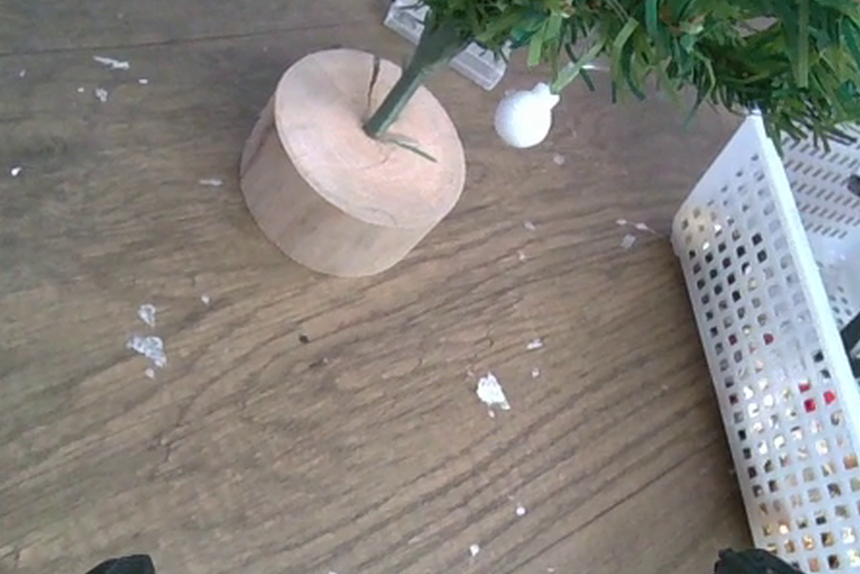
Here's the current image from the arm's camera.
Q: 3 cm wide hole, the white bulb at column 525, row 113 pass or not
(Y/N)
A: Y
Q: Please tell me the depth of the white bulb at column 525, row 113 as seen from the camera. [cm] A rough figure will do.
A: I'd estimate 21 cm.
